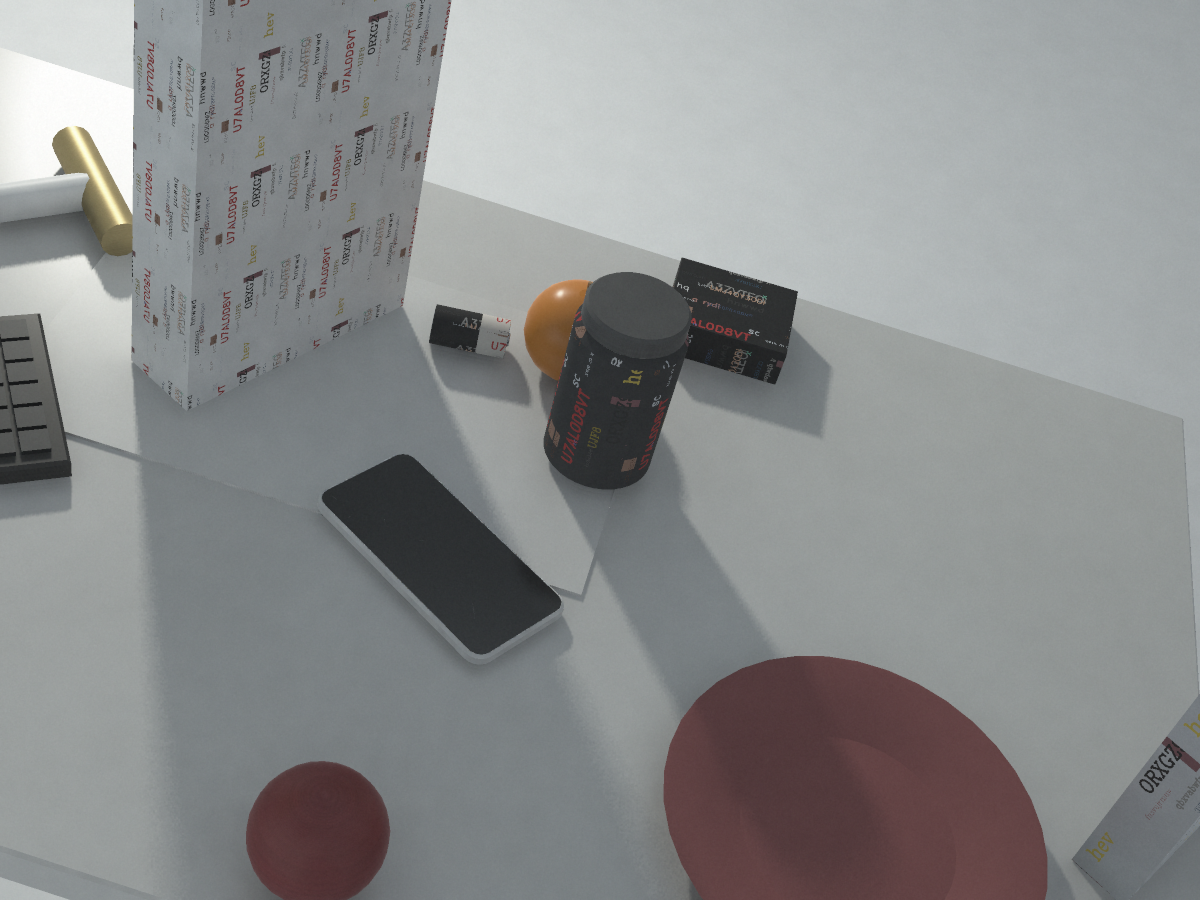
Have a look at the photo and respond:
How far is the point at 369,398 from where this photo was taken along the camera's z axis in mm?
1017

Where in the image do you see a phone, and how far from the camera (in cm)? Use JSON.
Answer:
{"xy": [441, 558], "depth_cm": 92.6}

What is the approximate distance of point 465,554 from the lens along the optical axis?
93.2 cm

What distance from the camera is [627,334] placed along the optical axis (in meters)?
0.915

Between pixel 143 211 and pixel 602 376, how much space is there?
275 mm

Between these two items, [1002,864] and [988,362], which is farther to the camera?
[988,362]

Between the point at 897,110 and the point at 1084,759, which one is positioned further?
the point at 897,110

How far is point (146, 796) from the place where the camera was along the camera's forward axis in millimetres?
793

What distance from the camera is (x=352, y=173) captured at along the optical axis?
95.6 centimetres

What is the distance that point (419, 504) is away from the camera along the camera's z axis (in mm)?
952

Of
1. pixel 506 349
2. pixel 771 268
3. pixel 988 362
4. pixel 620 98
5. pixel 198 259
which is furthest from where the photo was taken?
pixel 620 98

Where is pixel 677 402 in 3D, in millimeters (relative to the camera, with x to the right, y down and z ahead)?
(52, -32, 1078)

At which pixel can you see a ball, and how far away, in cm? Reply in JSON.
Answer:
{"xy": [317, 832], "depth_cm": 72.8}

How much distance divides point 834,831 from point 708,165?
66.80 inches

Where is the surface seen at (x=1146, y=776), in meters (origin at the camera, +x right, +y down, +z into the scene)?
(0.277, 0.165, 0.819)

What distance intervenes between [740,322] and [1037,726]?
0.337 meters

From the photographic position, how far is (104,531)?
90.2 cm

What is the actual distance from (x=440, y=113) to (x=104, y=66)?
478 mm

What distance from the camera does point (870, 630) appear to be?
0.969 metres
